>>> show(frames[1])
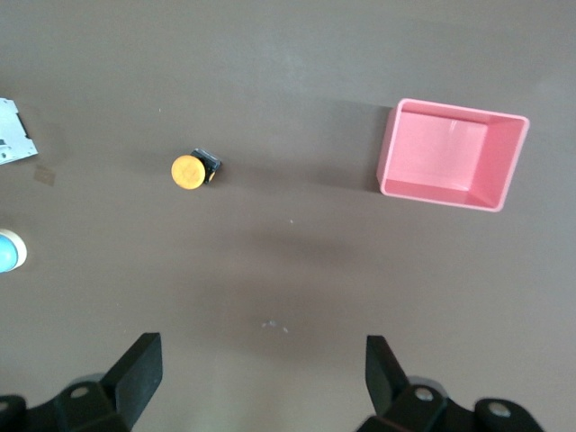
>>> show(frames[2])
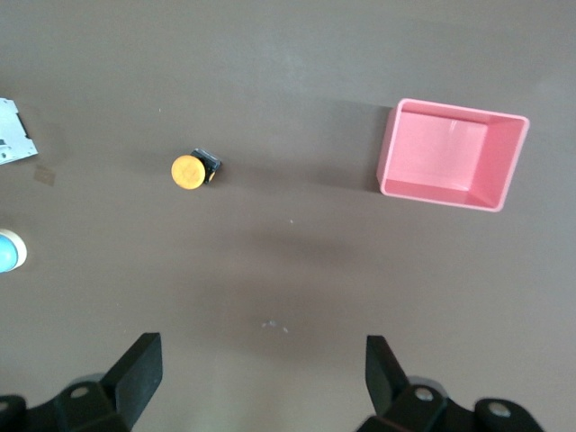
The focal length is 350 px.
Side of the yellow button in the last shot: left.
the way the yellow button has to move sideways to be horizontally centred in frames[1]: right.
